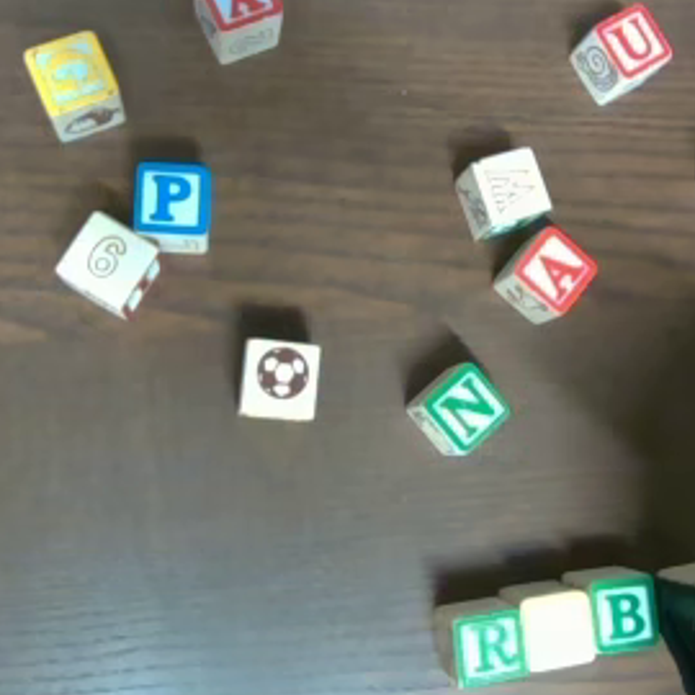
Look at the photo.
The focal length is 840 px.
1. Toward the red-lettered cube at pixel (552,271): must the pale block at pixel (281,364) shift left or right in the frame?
right
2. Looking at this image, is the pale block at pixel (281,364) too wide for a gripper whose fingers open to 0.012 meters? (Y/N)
Y
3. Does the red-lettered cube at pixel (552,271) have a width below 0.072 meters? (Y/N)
Y
